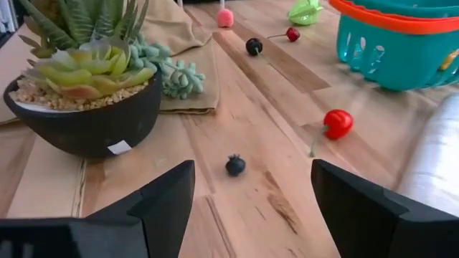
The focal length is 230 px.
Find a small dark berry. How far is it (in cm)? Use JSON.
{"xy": [235, 165], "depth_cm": 17.4}
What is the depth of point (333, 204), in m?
0.086
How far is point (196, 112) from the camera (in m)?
0.235
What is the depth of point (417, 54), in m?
0.227
